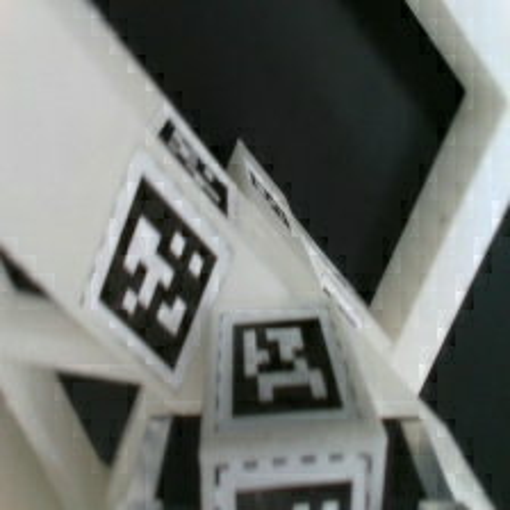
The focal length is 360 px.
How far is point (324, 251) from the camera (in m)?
0.191
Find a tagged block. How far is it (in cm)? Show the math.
Location: (290, 417)
Opposite edges: (206, 408), (372, 408)
Apparent span = 372 - 206 = 166 px
Real span ≈ 2.9 cm
Depth = focal length · real span / apparent span = 360 · 2.9 / 166 = 6.3 cm
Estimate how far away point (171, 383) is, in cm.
9.1
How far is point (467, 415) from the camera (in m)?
0.218
